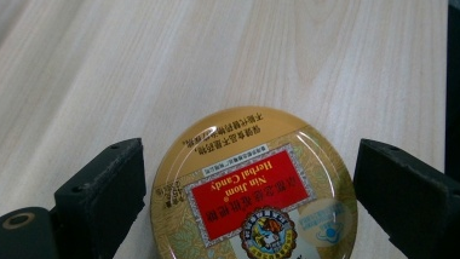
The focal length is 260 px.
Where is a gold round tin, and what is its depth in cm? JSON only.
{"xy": [253, 200], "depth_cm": 8.8}
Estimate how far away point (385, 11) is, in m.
0.14
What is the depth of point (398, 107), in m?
0.13
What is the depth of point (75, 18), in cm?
13.6
